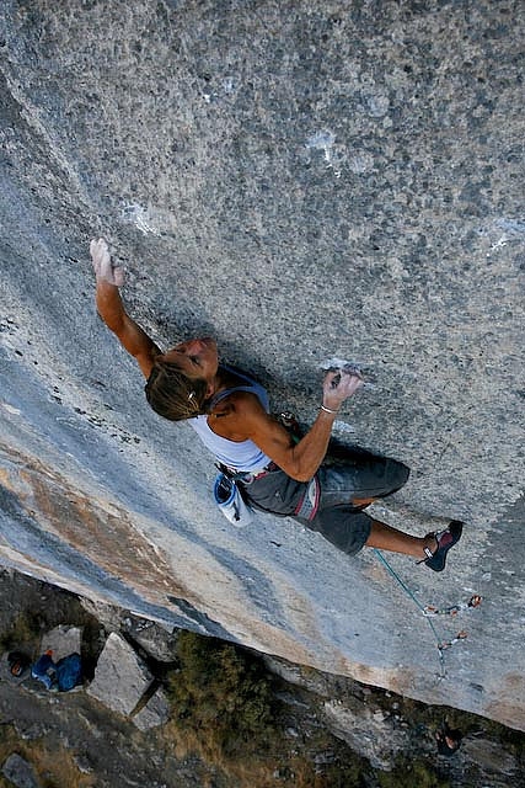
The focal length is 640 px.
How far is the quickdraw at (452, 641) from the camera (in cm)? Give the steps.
Endpoints: (437, 649), (466, 631)
Real size ≈ 16.0 cm
Size in the image = √((466 - 437)² + (649 - 631)²) = 34 px
Distance from the camera = focal length · real size / size in the image = 640 · 16.0 / 34 = 301.2 cm
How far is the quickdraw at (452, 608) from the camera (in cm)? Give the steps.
Endpoints: (423, 614), (482, 600)
Real size ≈ 25.4 cm
Size in the image = √((482 - 423)² + (614 - 600)²) = 61 px
Distance from the camera = focal length · real size / size in the image = 640 · 25.4 / 61 = 266.5 cm
